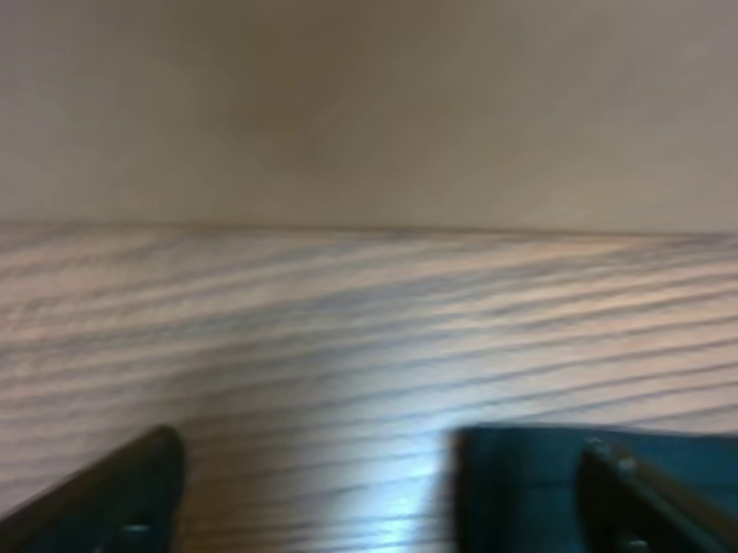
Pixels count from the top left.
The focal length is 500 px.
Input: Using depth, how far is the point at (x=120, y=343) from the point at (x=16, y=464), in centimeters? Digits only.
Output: 3.9
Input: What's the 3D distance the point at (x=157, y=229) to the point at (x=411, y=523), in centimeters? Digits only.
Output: 11.7
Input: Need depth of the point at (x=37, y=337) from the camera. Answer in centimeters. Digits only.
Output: 14.9
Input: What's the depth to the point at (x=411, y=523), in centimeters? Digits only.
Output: 13.6
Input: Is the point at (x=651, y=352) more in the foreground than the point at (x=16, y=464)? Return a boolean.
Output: False
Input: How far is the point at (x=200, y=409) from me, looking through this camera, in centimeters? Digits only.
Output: 14.4
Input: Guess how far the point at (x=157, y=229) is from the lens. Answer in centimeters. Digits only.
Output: 16.0
